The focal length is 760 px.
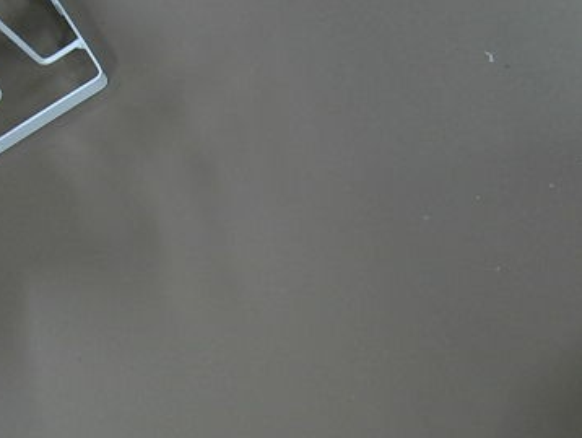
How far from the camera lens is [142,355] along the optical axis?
423 mm

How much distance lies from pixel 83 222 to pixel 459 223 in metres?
0.218

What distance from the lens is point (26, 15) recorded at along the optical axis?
1.521ft

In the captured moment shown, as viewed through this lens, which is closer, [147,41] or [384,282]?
[384,282]

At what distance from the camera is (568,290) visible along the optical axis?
430mm

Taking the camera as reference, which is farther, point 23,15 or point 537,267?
point 23,15

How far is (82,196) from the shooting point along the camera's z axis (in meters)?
0.442

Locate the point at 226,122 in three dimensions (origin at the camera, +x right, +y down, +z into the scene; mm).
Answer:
(-38, -57, 451)

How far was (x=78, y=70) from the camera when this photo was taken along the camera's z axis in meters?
0.455

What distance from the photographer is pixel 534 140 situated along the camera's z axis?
448 mm

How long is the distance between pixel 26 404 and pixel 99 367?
0.150ft

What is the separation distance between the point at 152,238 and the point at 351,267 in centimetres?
11.7

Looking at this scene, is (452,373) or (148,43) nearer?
(452,373)

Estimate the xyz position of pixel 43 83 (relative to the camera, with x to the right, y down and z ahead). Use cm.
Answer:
(-14.9, -8.1, 45.4)

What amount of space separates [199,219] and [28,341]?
12.0 cm

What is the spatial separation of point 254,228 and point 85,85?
13.1 centimetres

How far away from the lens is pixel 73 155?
44.7 cm

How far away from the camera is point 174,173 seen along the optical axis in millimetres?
445

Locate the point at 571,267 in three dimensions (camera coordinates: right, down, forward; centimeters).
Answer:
(15.8, 2.8, 43.2)

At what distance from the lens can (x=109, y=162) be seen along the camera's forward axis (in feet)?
1.464

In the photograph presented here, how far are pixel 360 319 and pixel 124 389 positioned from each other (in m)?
0.138
